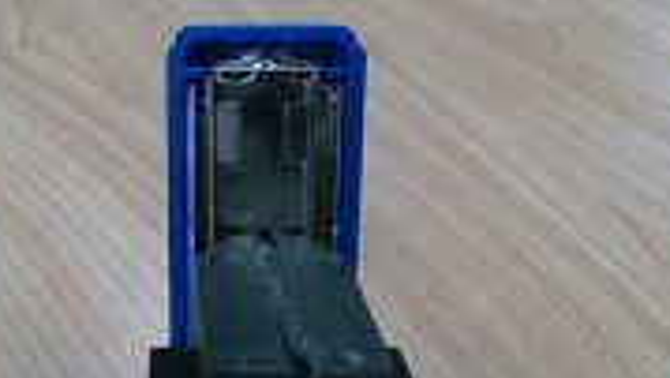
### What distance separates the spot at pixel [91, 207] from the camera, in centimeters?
24.5 centimeters

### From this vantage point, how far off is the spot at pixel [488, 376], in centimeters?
21.0 centimeters

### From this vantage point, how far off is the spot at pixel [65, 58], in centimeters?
30.2 centimeters

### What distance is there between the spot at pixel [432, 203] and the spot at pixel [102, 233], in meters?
0.100 meters

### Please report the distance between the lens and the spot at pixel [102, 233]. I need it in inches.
9.3 inches

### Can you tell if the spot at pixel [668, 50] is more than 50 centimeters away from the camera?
no

